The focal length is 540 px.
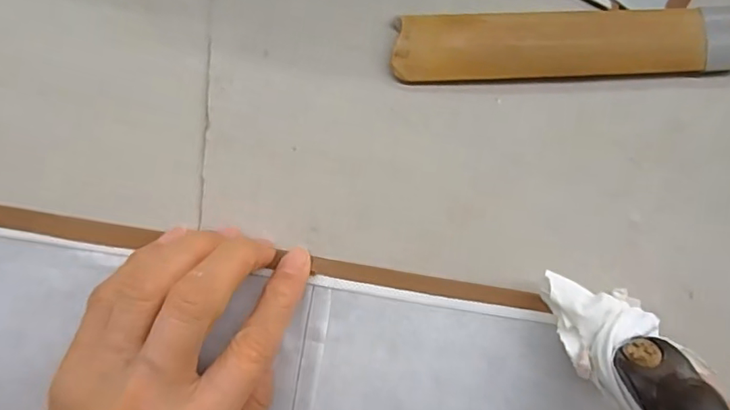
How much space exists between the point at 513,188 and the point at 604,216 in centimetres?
4.7

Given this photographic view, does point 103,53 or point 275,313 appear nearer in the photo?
point 275,313

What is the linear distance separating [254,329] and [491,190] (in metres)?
0.123

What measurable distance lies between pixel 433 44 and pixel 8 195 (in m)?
0.200

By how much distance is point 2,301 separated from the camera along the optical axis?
23.7 centimetres

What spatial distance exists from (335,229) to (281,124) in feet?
0.175

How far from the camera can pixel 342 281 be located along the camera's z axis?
0.242 metres

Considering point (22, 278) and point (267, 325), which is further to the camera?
point (22, 278)

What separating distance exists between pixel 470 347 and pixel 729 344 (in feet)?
0.426

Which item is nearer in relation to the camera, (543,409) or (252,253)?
(252,253)

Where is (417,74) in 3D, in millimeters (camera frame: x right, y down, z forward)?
(24, -60, 244)

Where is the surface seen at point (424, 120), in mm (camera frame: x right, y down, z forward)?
(28, -40, 251)

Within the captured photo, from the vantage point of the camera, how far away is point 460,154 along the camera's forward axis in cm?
25.2

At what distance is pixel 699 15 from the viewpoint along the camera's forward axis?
0.816 ft

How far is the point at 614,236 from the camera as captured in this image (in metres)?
0.252

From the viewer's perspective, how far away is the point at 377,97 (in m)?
0.249

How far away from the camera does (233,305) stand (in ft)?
0.744

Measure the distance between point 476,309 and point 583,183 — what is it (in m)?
0.081

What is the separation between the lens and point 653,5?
0.831 feet

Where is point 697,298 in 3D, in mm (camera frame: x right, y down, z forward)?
(162, 45, 253)

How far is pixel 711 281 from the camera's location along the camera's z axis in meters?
0.254
